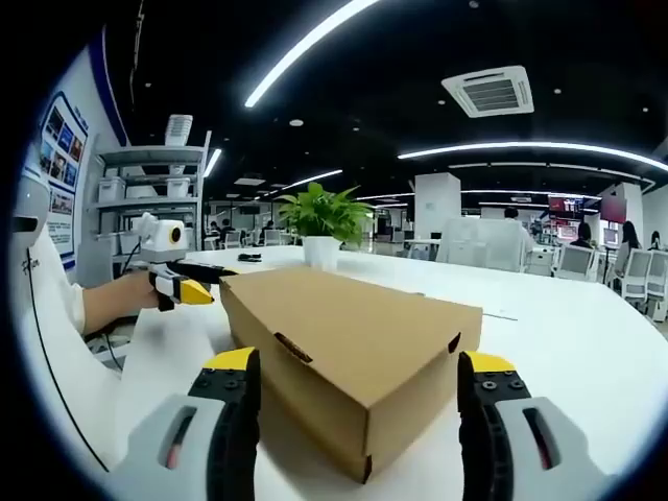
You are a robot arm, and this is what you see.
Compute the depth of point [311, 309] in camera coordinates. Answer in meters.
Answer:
0.18 m
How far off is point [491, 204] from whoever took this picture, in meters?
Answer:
4.81 m
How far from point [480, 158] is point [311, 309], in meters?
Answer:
5.02 m
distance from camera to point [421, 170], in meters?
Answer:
4.90 m
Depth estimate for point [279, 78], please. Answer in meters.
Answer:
1.83 m
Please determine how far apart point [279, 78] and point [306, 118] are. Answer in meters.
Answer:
1.04 m
